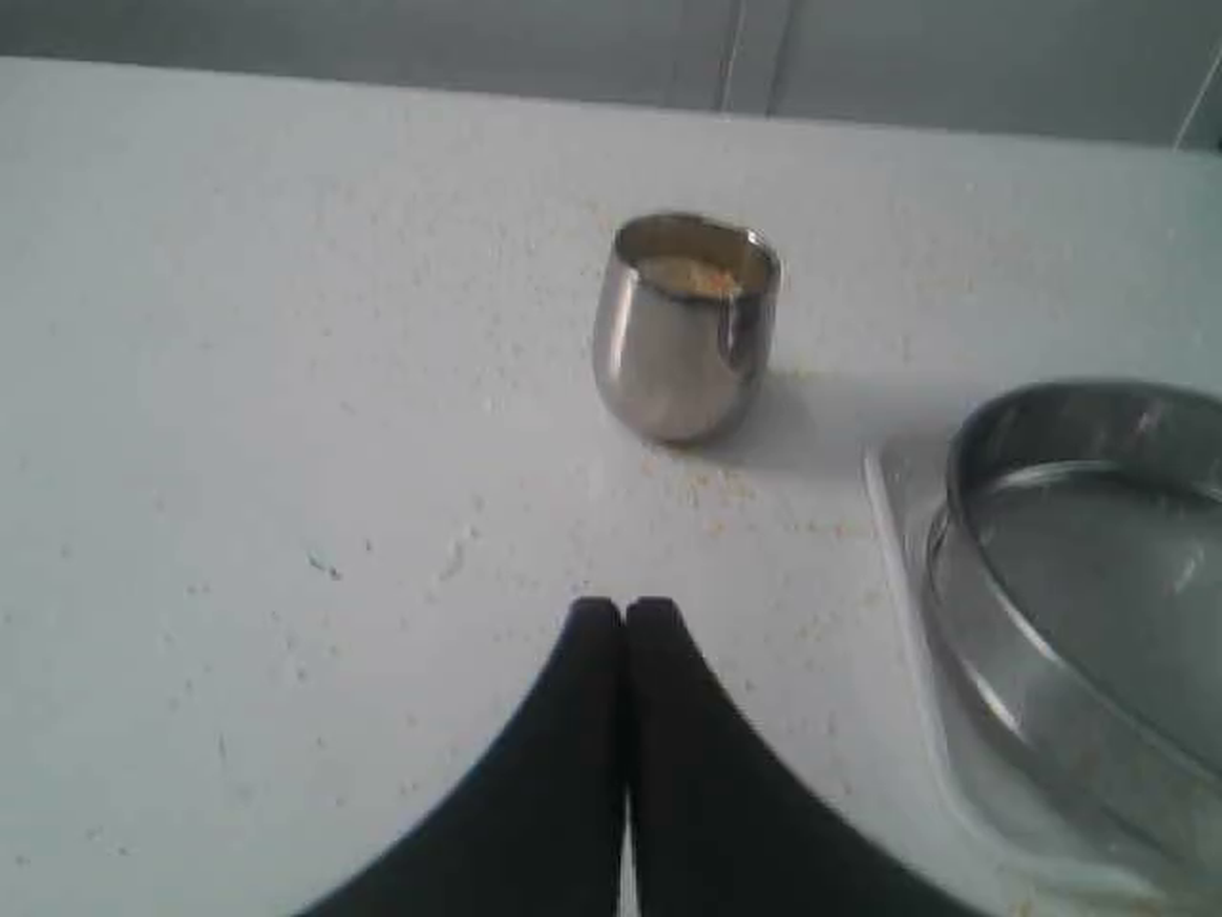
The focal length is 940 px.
### How far into the scene is the cup at [686, 329], counting from the camera?
[A] 13.9 inches [B] 8.7 inches
[A]

### Tell me if the cup at [686, 329] would slide into a 4 inches opening without touching the sides.
[A] No [B] Yes
[B]

### Report the depth value at the sieve at [1089, 572].
[A] 6.7 inches [B] 13.6 inches
[B]

